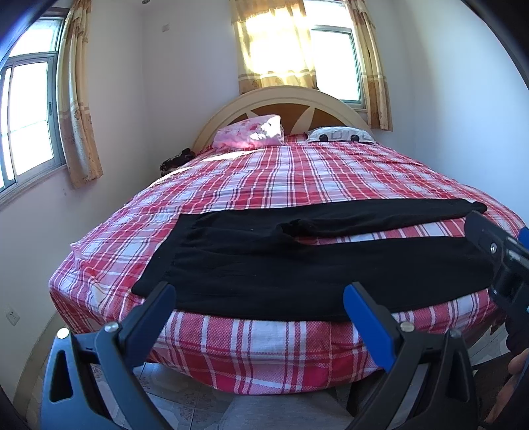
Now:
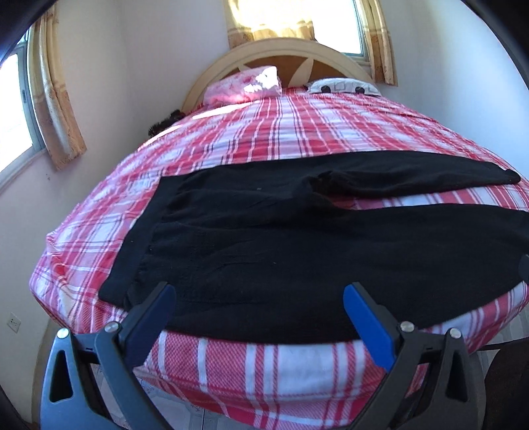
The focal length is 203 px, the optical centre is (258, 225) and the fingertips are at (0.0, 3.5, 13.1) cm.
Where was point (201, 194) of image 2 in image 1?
[210, 231]
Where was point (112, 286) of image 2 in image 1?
[143, 285]
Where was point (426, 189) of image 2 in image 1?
[374, 228]
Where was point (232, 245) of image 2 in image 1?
[229, 264]
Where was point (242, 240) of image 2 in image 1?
[236, 261]
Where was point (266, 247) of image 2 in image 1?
[250, 266]
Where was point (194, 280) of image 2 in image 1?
[204, 282]
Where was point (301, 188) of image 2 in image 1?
[275, 230]
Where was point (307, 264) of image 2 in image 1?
[275, 276]
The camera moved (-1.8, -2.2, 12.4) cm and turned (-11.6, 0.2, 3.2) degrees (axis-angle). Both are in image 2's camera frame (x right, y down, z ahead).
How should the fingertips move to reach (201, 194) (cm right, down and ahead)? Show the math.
Match in image 1: (210, 231)
Lens distortion: small
With the camera's turn undone = (210, 231) rotated by (11.6, -0.2, -3.2) degrees = (208, 192)
Disparity in x = 208 - 201 = 7 px, too small to triangulate
Estimated depth ≈ 26.6 cm
Right of the camera ≈ -7.8 cm
Down from the camera ≈ -4.2 cm
From the fingertips = (right, down, depth) - fingertips = (-7.8, -4.2, 26.6) - (0.0, 3.5, 13.1) = (-7.8, -7.7, 13.5) cm
Between the fingers? no
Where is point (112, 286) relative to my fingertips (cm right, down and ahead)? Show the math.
Match in image 1: (143, 285)
Lens distortion: large, but it mostly cancels out here
With the camera's turn undone = (143, 285) rotated by (11.6, -0.2, -3.2) degrees = (149, 248)
Disparity in y = 248 - 286 = -38 px
Pixels from centre = 248 - 225 = 23 px
Depth = (focal length × move down - pixels from centre × move ahead) / disparity = (203 × (-2.2) - 23 × 12.4) / (-38) = (-446.6 - 285.2) / (-38) = -731.8 / (-38) = 19.3 cm
Right of the camera ≈ -17.9 cm
Down from the camera ≈ 7.4 cm
From the fingertips = (right, down, depth) - fingertips = (-17.9, 7.4, 19.3) - (0.0, 3.5, 13.1) = (-17.9, 3.9, 6.2) cm
Between the fingers? no
